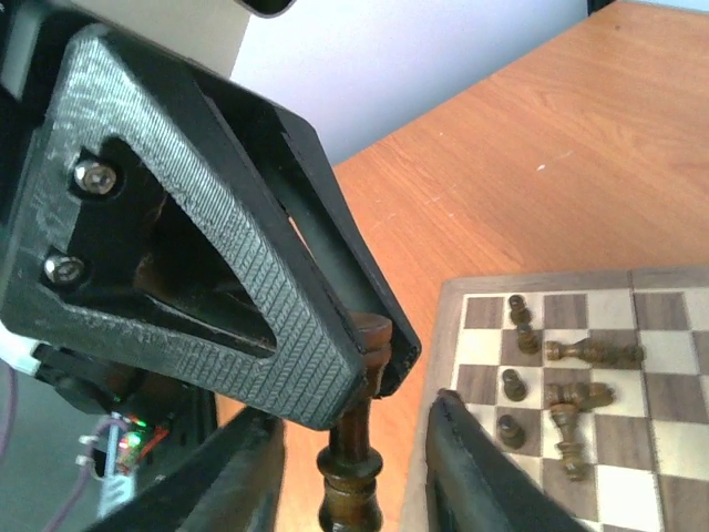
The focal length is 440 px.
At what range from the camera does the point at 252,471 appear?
0.067 m

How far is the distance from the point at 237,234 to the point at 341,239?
3.1 cm

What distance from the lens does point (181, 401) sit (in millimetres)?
442

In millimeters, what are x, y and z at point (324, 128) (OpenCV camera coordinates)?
(-45, -206, 657)

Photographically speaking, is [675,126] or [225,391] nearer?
[225,391]

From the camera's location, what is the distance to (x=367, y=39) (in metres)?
0.602

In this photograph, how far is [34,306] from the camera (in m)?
0.088

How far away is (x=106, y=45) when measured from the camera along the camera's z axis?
0.242 feet

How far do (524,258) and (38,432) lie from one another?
600 mm

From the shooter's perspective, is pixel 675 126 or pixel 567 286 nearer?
pixel 567 286

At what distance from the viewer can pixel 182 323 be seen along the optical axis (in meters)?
0.085

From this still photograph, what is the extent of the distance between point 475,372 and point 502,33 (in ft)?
1.863

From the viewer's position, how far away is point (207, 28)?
0.113 m

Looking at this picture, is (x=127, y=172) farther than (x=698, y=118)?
No

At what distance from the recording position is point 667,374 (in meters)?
0.266

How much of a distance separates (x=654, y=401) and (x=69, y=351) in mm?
420

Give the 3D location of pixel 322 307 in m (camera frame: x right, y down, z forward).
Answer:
(-0.005, 0.007, 0.072)

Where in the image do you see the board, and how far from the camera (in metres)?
(665,334), 0.281 metres
